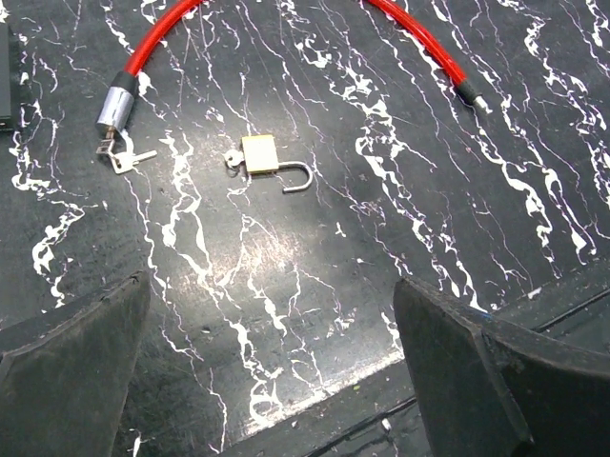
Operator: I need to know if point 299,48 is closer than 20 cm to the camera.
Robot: No.
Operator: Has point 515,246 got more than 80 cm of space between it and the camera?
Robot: No.
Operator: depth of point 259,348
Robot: 35.1 cm.
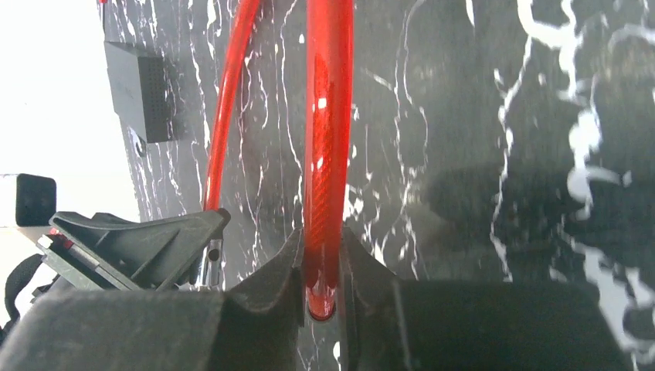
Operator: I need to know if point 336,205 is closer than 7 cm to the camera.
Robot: No.
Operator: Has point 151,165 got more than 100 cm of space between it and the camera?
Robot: No.
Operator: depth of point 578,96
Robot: 10.7 cm.
